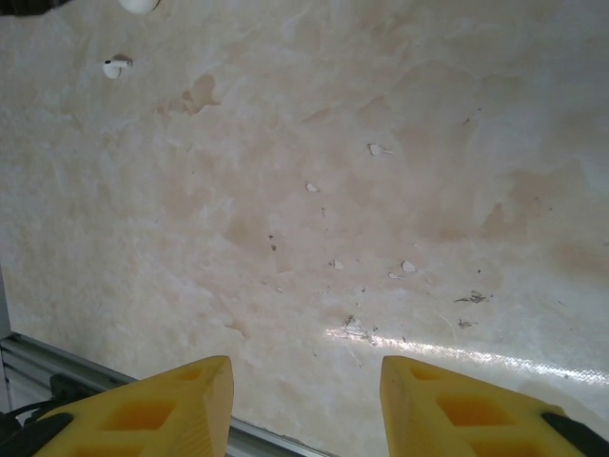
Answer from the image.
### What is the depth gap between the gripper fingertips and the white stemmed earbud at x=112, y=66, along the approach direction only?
About 312 millimetres.

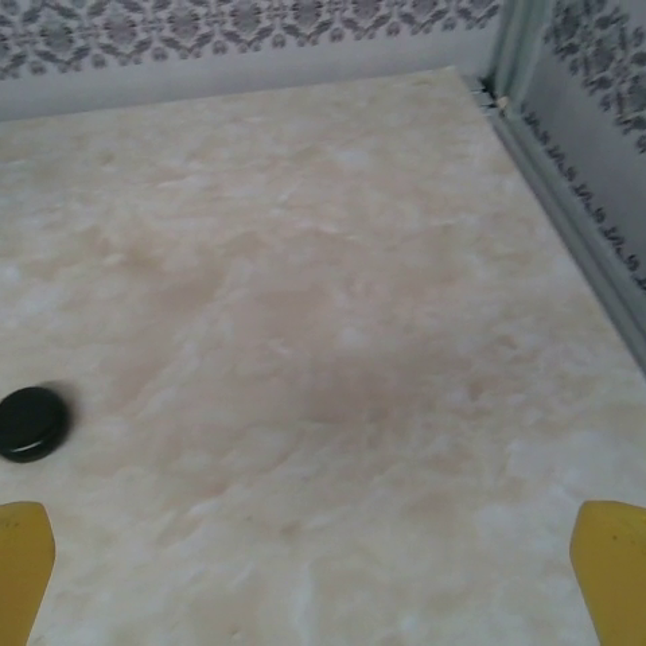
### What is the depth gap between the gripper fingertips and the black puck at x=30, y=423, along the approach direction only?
About 196 millimetres.

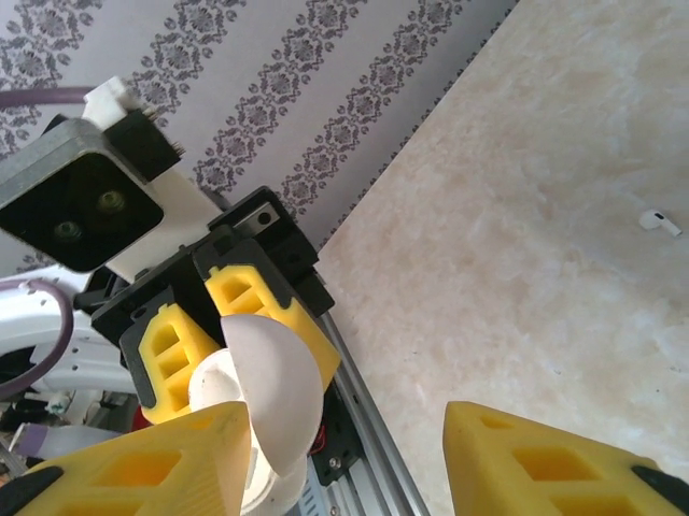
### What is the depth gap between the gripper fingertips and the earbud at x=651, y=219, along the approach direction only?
About 267 millimetres.

